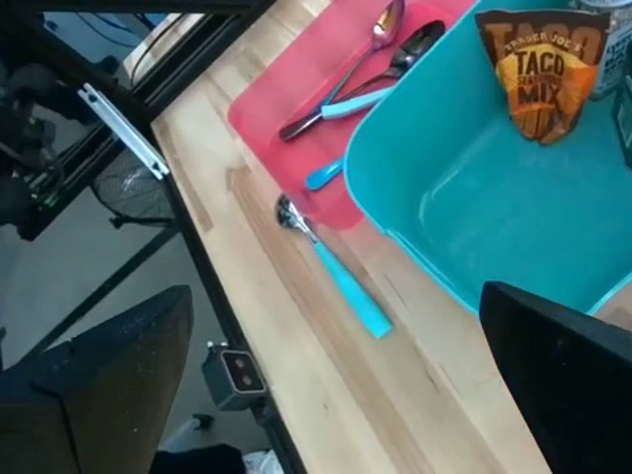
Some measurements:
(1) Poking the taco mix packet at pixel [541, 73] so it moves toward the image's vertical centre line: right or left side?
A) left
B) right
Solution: B) right
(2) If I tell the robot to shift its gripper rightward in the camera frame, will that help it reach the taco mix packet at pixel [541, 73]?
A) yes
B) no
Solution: A) yes
